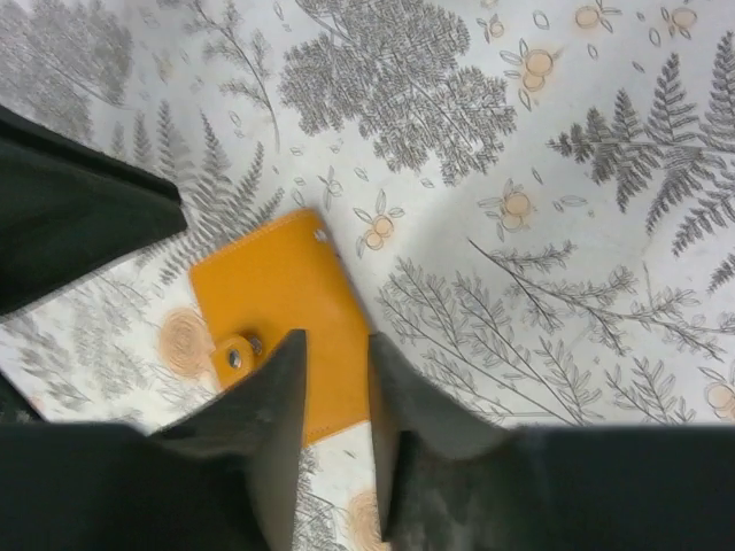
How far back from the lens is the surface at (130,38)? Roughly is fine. approx. 0.29 m
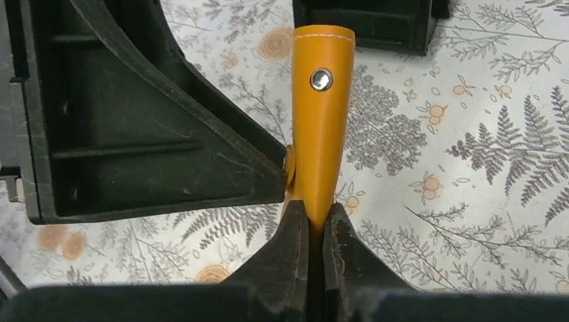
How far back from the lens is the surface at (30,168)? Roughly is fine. approx. 0.15 m
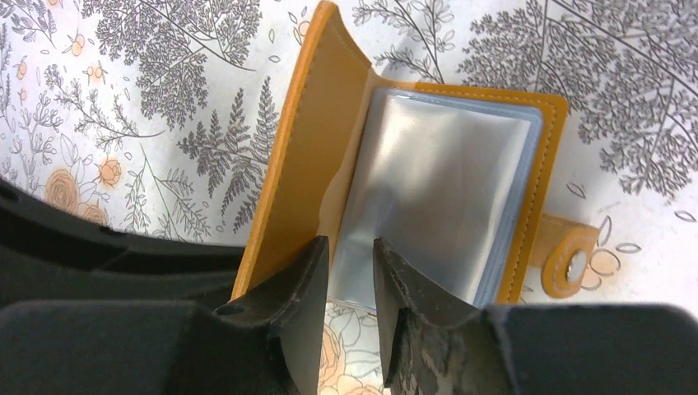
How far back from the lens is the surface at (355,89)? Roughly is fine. approx. 0.13 m
